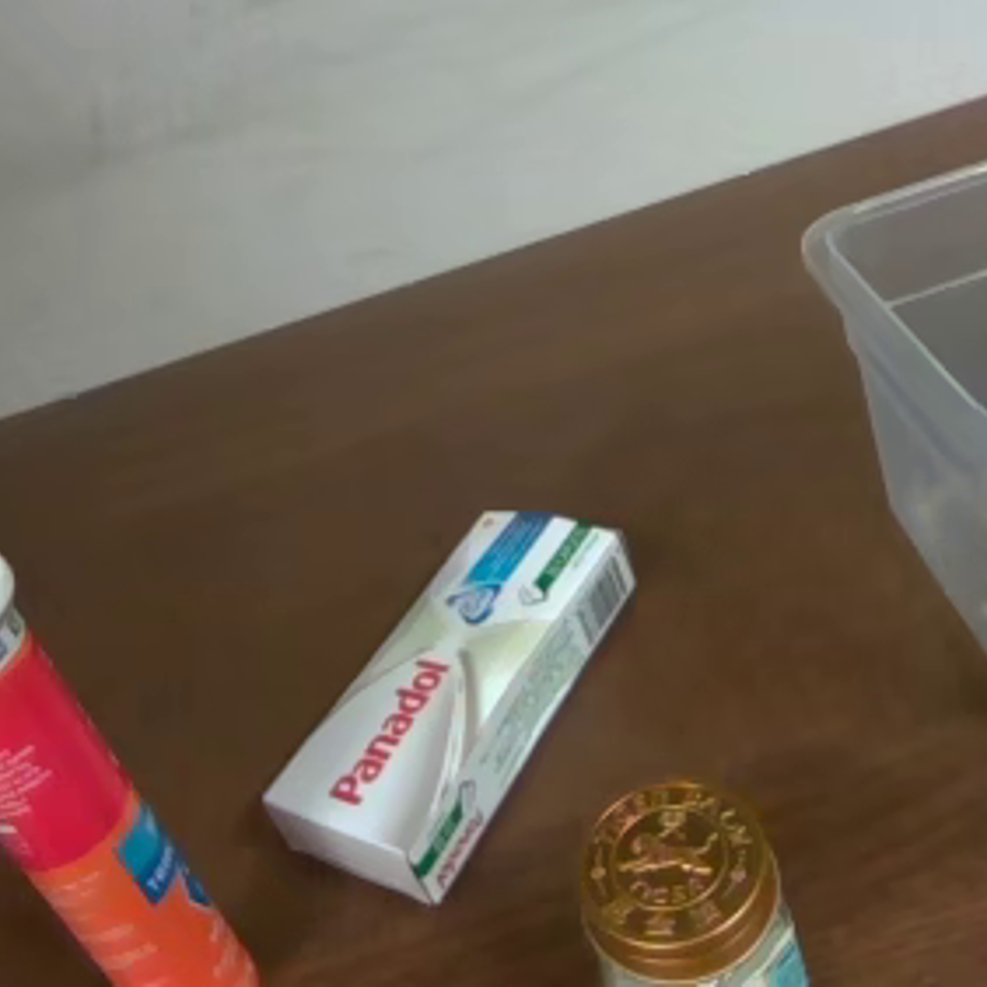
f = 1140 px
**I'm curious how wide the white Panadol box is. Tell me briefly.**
I'd estimate 0.052 meters.

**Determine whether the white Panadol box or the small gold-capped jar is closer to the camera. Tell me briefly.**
The small gold-capped jar, it seems.

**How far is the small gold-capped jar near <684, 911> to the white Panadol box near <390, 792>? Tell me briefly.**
Roughly 0.103 meters.

